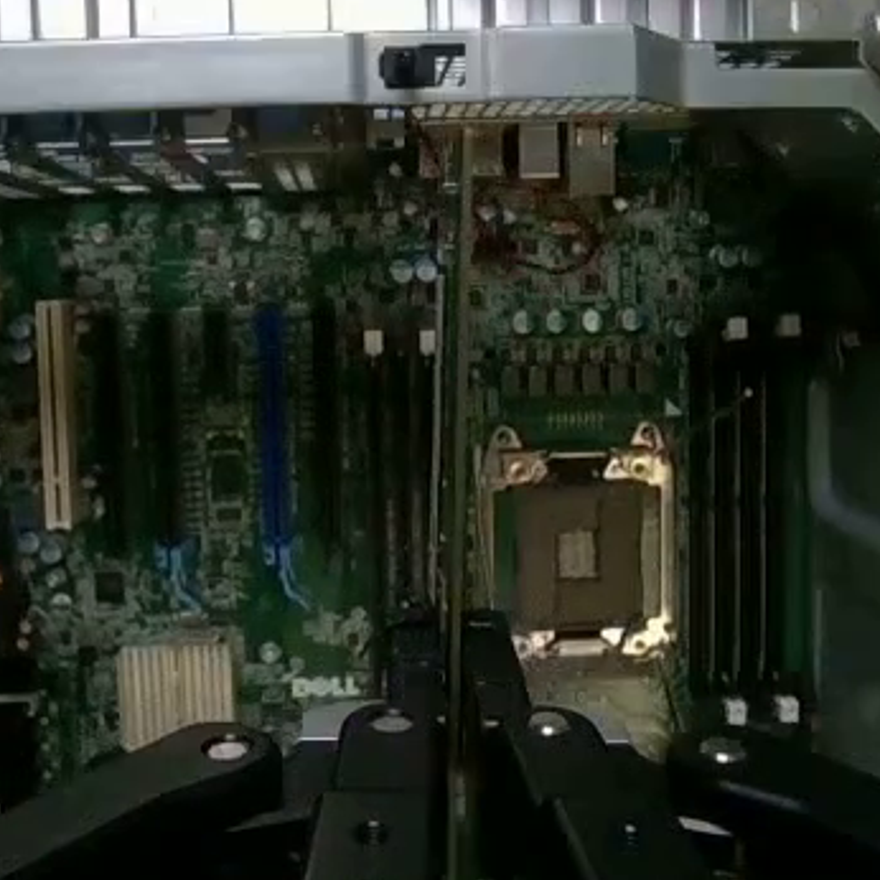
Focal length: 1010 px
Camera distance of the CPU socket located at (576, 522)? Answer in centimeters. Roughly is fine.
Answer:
39 centimeters.
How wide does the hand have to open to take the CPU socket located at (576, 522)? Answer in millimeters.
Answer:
74 millimeters.
